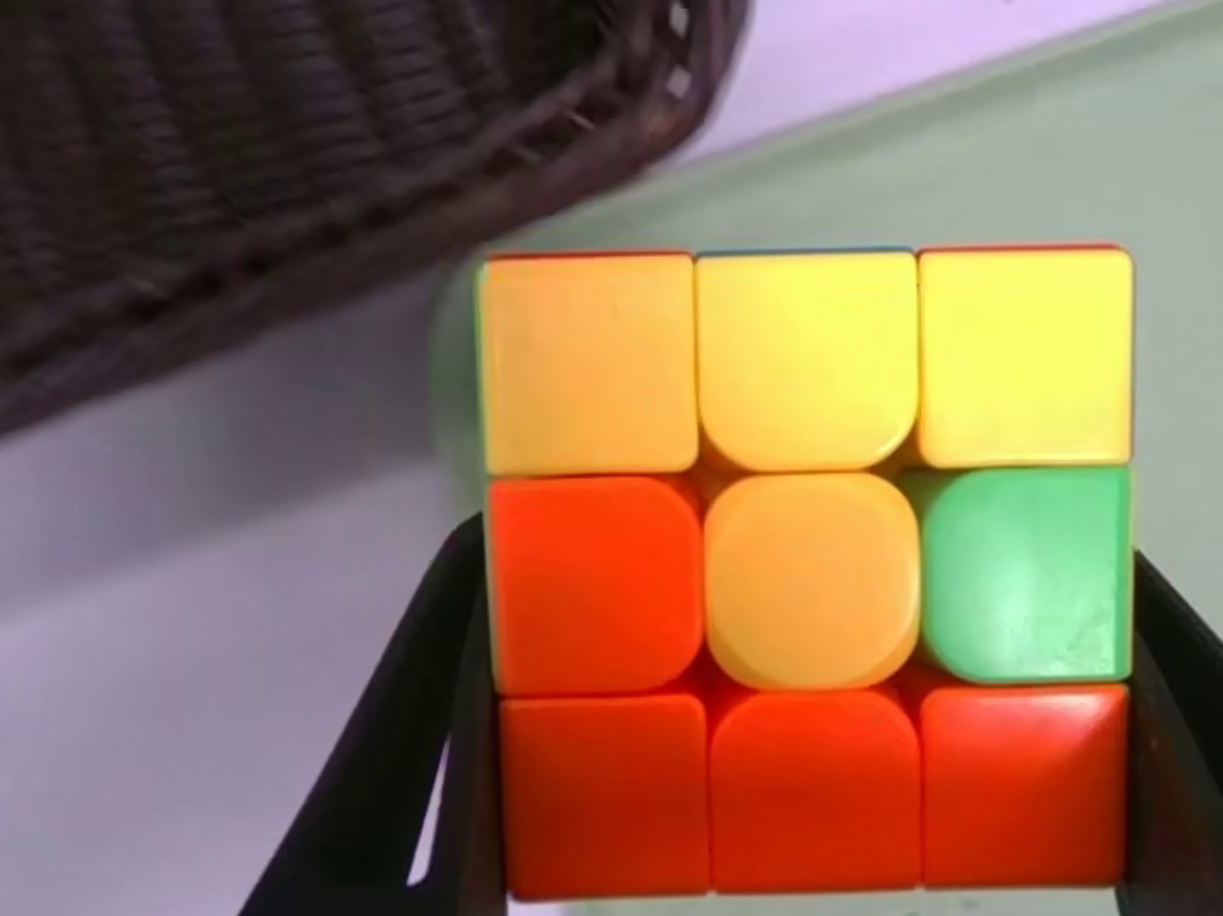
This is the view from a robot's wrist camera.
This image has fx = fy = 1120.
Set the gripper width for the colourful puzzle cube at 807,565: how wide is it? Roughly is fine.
about 6 cm

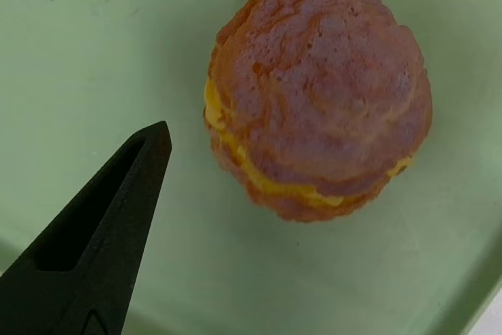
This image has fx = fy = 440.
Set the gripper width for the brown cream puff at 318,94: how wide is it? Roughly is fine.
about 7 cm

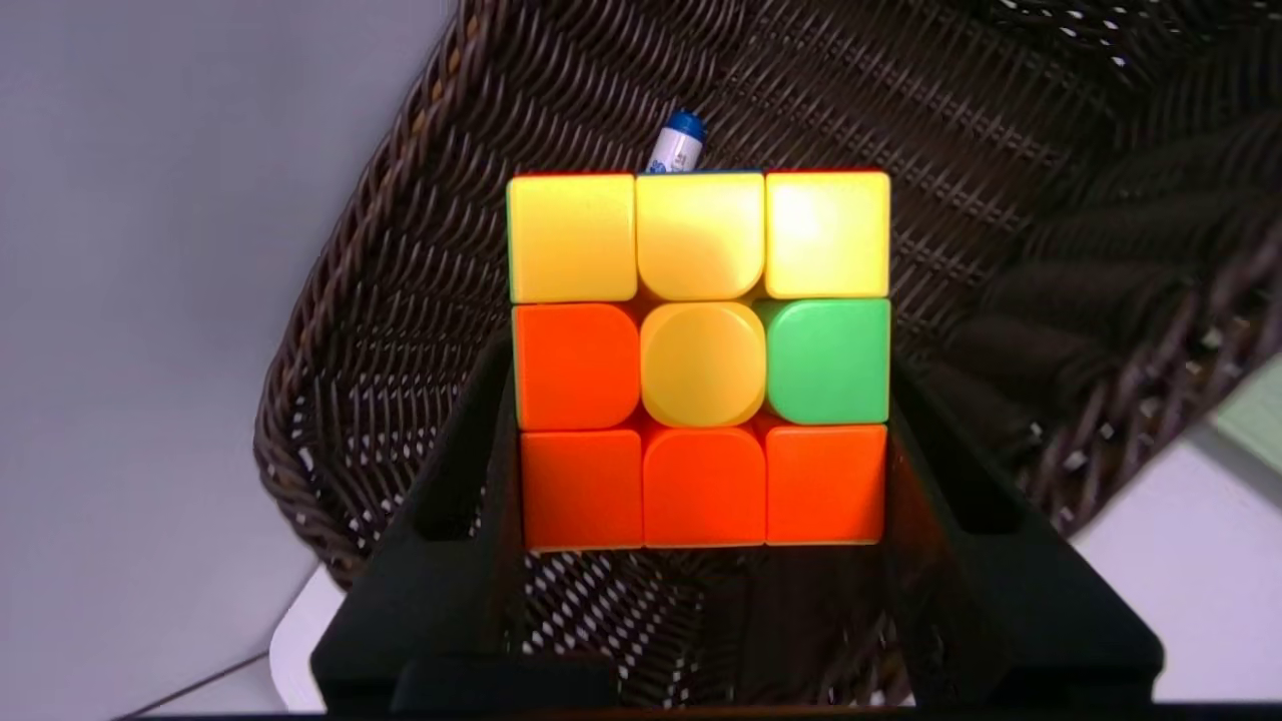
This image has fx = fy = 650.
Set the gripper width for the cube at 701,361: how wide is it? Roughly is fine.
about 2 cm

